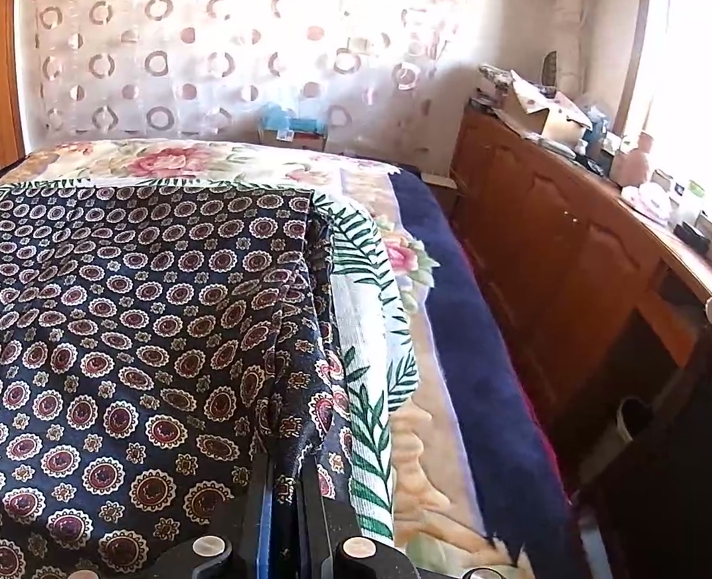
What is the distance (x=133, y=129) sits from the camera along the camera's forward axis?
1.755m

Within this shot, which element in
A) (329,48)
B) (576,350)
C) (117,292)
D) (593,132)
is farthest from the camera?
(329,48)

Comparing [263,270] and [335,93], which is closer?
[263,270]

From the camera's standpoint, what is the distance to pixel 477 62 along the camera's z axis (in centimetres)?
180.1

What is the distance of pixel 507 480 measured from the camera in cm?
45.3

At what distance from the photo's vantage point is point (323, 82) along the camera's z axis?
5.945 ft

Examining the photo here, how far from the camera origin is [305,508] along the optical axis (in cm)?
8.2

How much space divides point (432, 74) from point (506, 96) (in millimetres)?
401

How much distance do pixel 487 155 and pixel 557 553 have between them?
5.534 feet

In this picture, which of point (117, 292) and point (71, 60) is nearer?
point (117, 292)

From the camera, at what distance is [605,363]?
3.361 ft

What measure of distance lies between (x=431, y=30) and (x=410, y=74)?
26.8cm

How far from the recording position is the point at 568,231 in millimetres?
1222

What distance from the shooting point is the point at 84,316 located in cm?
16.3

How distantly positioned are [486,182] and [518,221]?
1.047 ft

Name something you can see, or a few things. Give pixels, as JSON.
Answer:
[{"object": "patterned garment", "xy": [76, 362]}]

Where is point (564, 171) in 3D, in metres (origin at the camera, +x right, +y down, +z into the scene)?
(0.719, -0.426, 1.248)

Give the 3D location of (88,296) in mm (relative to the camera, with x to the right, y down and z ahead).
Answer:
(-130, -1, 172)
